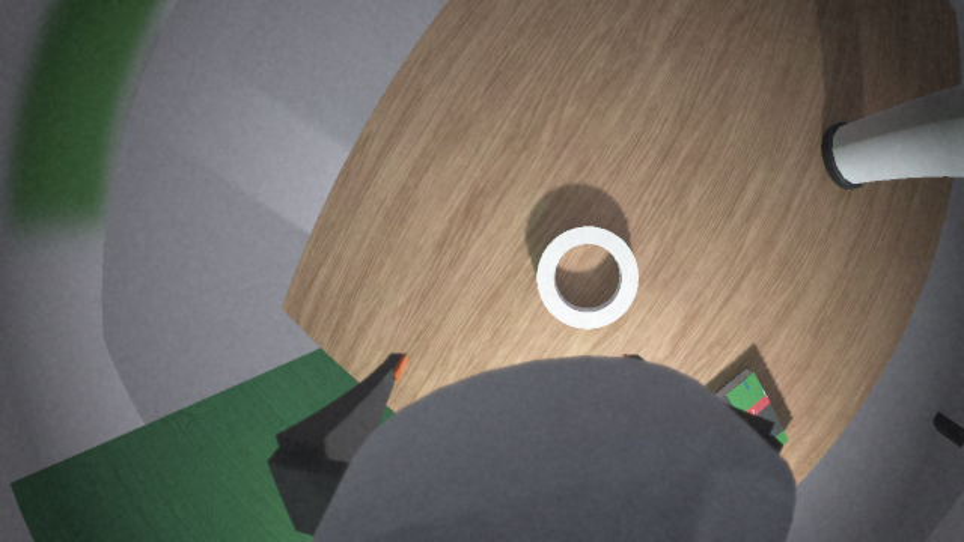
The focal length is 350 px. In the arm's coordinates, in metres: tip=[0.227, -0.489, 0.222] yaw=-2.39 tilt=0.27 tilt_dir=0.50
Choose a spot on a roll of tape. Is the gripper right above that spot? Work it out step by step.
Roll of tape: pixel (591, 313)
Going straight down, the gripper lands at: (557, 277)
Error right in the image ≈ 0.042 m
Error up in the image ≈ -0.036 m
Image right, in the arm's axes = (cos(yaw), sin(yaw)) = (cos(-2.39), sin(-2.39)) = (-0.731, -0.683)
Image up, in the arm's axes = (-sin(yaw), cos(yaw)) = (0.683, -0.731)
Move = error right * image right + error up * image up = 0.042 * (-0.731, -0.683) + (-0.036) * (0.683, -0.731) = (-0.055, -0.002) m
New position = tip + move = (0.227, -0.489) + (-0.055, -0.002) = (0.172, -0.491) m
Distance to move = sqrt((-0.055)^2 + (-0.002)^2) = 0.055 m
Lined up (within 0.02 m)? 0.055 >= 0.02, so no
